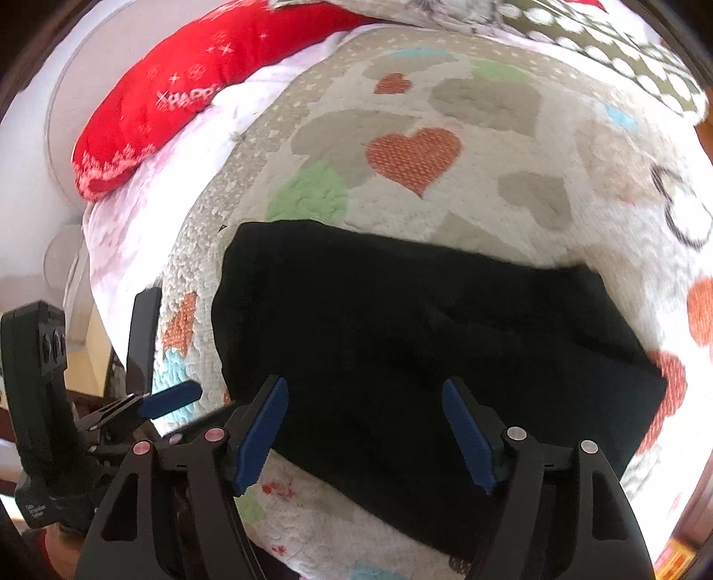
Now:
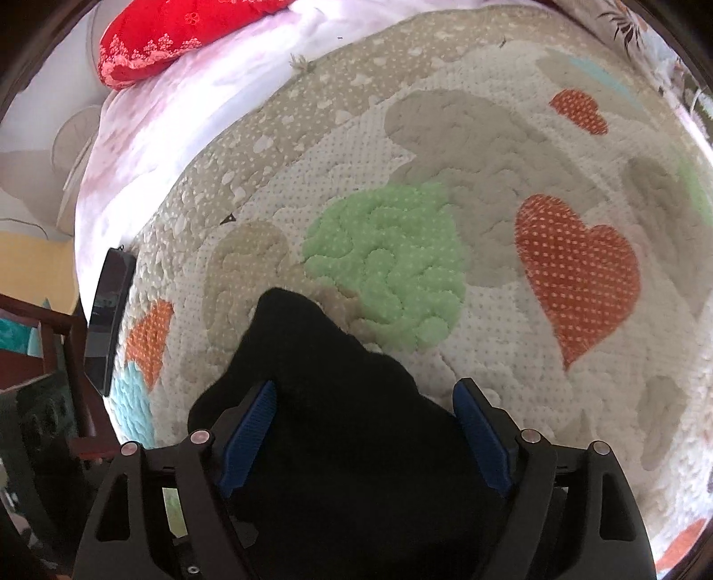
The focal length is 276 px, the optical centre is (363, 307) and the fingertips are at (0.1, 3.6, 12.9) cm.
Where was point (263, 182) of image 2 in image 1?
[237, 202]
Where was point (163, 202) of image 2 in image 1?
[174, 245]
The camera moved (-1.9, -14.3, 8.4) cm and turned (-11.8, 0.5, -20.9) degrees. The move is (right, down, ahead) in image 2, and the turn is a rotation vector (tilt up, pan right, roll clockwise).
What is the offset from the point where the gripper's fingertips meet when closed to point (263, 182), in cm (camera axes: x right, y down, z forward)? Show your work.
In image 1: (237, 202)
Lens distortion: too large to triangulate
Depth ≈ 17.0 cm
Right of the camera ≈ -7.0 cm
Down from the camera ≈ -8.7 cm
From the fingertips = (right, down, depth) - fingertips = (-7.0, -8.7, 17.0) - (0.1, 3.6, 12.9) = (-7.1, -12.3, 4.1) cm
Would the fingertips close on that exact spot? no
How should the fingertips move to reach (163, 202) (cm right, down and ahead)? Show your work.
In image 1: (174, 245)
Lens distortion: too large to triangulate
Depth ≈ 20.5 cm
Right of the camera ≈ -19.8 cm
Down from the camera ≈ -10.4 cm
From the fingertips = (right, down, depth) - fingertips = (-19.8, -10.4, 20.5) - (0.1, 3.6, 12.9) = (-19.9, -14.0, 7.6) cm
Would the fingertips close on that exact spot? no
